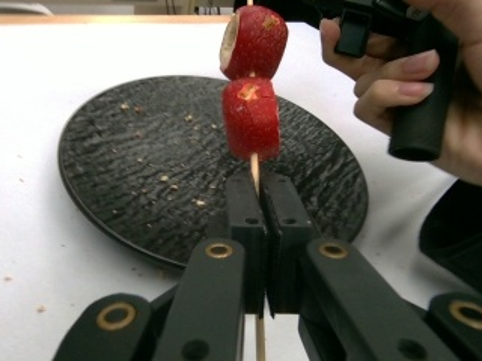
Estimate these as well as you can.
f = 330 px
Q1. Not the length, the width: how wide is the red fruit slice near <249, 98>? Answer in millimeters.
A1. 18 millimeters

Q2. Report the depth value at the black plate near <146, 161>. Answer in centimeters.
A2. 21.9 centimeters, roughly.

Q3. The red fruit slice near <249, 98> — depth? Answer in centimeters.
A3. Depth: 10.3 centimeters.

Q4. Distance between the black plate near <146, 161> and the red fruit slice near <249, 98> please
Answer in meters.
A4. ~0.131 meters

